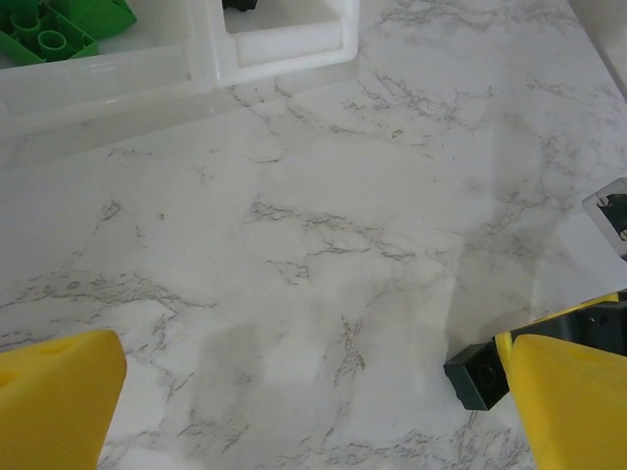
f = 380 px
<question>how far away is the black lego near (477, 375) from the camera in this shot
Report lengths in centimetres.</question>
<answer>24.1</answer>
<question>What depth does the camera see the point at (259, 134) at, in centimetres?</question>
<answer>26.9</answer>
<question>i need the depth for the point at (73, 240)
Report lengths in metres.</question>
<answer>0.201</answer>
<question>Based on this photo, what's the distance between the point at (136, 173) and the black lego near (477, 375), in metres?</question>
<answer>0.244</answer>
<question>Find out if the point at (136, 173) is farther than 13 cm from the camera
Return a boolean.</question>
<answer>true</answer>
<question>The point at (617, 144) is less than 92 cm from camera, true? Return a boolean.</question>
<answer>true</answer>
